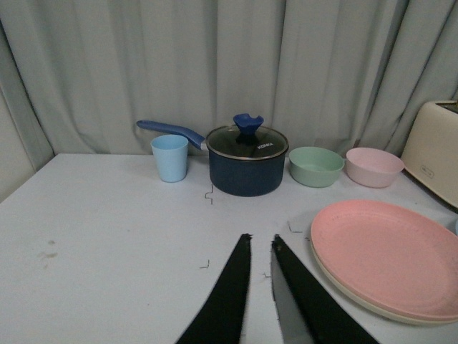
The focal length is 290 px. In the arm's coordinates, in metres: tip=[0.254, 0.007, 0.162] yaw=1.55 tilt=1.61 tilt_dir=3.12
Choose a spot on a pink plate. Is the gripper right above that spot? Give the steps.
Pink plate: pixel (389, 254)
Going straight down, the gripper lands: below the picture
Offset right in the picture: about 0.244 m
Offset up in the picture: about 0.246 m
Picture right, in the arm's axes = (cos(yaw), sin(yaw)) = (cos(1.55), sin(1.55)) = (0.021, 1.000)
Picture up, in the arm's axes = (-sin(yaw), cos(yaw)) = (-1.000, 0.021)
Move = offset right * picture right + offset up * picture up = 0.244 * (0.021, 1.000) + 0.246 * (-1.000, 0.021) = (-0.241, 0.249) m
New position = tip + move = (0.254, 0.007) + (-0.241, 0.249) = (0.013, 0.256) m
Length of the move = sqrt((-0.241)^2 + 0.249^2) = 0.347 m
Lined up (within 0.02 m)? 0.347 >= 0.02, so no
